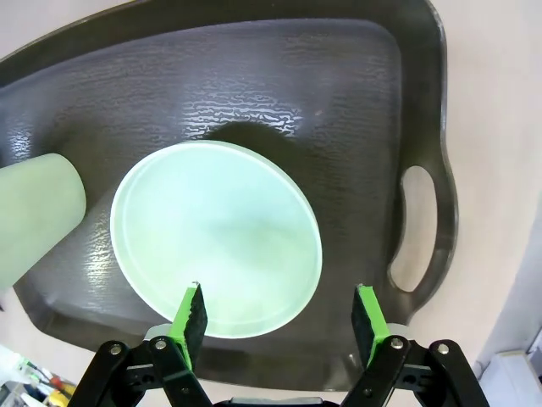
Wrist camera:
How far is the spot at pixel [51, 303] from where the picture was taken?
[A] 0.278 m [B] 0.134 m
[A]
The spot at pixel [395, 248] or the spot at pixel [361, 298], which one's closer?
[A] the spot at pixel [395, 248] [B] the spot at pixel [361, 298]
[B]
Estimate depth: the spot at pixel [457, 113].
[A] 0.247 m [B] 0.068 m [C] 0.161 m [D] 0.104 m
[C]
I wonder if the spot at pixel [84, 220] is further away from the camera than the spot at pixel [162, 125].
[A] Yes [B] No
[A]
